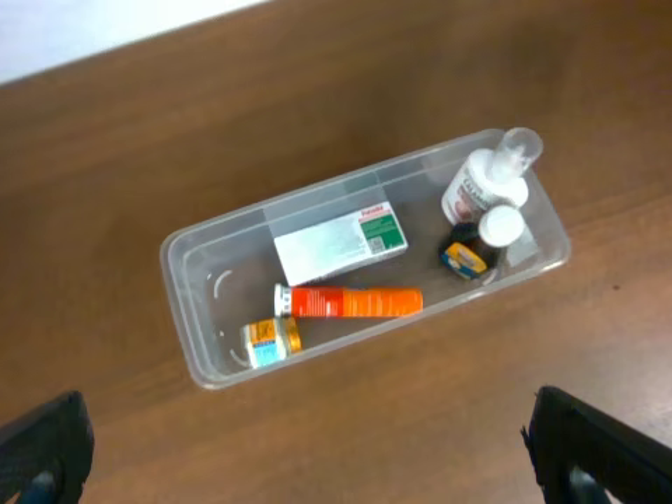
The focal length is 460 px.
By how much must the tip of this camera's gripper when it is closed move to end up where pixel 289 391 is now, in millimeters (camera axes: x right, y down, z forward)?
(-39, 98, 334)

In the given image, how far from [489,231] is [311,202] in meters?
0.150

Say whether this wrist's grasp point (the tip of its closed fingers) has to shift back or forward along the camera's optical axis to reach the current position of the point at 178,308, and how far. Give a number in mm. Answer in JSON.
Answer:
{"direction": "forward", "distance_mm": 260}

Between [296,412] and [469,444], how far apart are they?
16.2 cm

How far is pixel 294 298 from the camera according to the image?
1.388 feet

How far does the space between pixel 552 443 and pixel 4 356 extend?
0.508 m

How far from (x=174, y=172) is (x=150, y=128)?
0.066m

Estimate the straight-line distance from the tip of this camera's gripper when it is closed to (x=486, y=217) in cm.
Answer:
30.5

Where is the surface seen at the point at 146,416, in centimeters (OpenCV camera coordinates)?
(-17.9, 15.5, 41.8)

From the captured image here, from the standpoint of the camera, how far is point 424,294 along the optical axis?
0.460 m

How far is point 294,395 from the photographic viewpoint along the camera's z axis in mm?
428

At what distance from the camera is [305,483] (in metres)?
0.405

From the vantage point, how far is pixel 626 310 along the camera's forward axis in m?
0.462

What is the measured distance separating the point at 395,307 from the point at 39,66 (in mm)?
505

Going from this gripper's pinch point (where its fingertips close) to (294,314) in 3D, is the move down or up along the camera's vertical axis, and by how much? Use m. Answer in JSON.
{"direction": "down", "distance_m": 0.024}

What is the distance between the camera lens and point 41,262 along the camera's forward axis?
0.461m

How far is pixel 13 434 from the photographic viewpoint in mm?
70

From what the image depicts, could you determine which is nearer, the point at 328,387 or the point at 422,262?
the point at 328,387

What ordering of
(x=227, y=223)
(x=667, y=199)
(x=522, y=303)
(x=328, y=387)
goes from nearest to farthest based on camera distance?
(x=227, y=223), (x=328, y=387), (x=522, y=303), (x=667, y=199)

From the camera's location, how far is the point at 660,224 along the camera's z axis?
490 millimetres

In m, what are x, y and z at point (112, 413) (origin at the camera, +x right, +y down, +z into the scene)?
(-0.212, 0.153, 0.418)

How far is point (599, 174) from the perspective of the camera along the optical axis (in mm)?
506

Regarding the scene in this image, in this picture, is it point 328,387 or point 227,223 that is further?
point 328,387

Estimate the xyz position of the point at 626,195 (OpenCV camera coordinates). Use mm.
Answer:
(311, -61, 499)

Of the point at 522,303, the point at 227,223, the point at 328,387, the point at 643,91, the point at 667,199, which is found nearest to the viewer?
the point at 227,223

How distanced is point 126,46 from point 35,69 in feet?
0.362

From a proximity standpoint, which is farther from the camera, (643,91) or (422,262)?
(643,91)
